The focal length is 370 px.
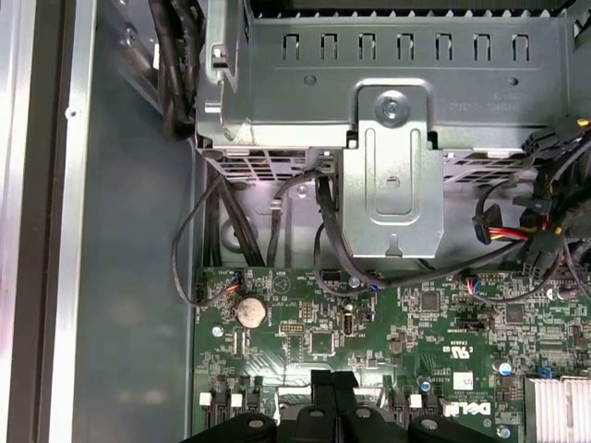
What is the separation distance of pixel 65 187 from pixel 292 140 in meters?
0.103

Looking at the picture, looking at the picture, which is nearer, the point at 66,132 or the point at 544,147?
the point at 66,132

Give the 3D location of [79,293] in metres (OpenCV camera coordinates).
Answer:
(-0.066, 0.020, 0.111)

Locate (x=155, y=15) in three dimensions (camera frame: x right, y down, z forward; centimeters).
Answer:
(-5.4, -8.2, 14.0)

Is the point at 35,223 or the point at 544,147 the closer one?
the point at 35,223

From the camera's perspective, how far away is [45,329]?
0.109 metres

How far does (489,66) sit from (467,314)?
0.158 meters

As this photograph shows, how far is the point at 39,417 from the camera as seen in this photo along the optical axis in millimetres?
106

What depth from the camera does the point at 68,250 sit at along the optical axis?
0.362 feet

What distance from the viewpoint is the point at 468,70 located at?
179mm

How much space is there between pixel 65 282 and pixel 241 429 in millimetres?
68

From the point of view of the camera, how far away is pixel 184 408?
241 millimetres

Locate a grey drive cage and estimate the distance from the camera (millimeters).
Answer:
[387, 175], 176 millimeters

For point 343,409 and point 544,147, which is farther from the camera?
point 544,147

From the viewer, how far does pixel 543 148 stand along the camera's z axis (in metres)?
0.165

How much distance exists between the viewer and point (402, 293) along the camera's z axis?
252mm

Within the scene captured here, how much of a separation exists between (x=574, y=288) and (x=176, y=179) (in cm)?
27.4

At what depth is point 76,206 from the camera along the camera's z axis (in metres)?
0.111
